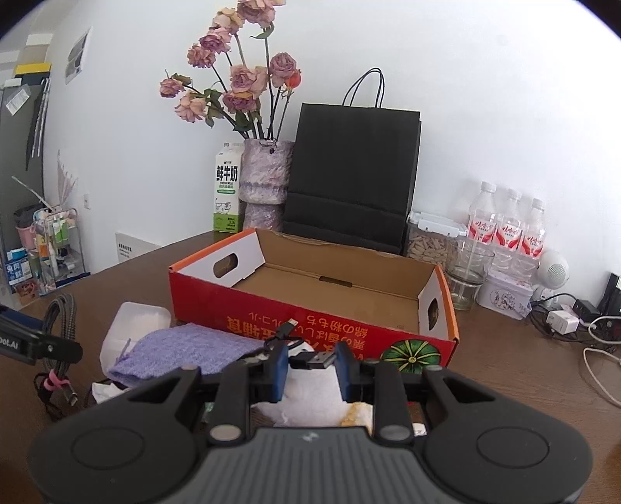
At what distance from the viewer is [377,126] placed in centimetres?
48.5

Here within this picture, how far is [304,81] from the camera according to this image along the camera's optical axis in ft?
1.976

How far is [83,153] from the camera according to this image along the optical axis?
1.135 m

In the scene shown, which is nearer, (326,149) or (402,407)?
(402,407)

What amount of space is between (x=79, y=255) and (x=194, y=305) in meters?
1.796

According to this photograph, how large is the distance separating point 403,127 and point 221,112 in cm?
40.9

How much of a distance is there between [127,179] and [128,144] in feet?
0.516

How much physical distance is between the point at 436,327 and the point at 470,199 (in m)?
0.385

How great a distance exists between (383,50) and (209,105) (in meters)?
0.427

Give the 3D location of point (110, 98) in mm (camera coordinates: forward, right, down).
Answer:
(919, -972, -877)

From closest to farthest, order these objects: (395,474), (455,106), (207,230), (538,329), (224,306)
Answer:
(395,474)
(224,306)
(538,329)
(455,106)
(207,230)

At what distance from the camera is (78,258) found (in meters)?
1.425

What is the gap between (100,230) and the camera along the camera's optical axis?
1.234 m

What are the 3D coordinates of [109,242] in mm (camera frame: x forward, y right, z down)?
(1217, -1046, -195)

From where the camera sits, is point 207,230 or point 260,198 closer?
point 260,198

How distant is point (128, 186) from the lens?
40.05 inches

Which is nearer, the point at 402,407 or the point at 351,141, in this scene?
the point at 402,407

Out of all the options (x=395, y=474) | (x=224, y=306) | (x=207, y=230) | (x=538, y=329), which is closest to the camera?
(x=395, y=474)

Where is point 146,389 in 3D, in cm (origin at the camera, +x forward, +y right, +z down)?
(7.1, -4.9, 3.2)

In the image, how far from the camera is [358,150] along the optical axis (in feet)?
1.696

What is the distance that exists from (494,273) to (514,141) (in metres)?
0.302

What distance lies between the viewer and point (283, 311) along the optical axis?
0.284 meters

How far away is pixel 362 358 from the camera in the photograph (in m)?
0.280
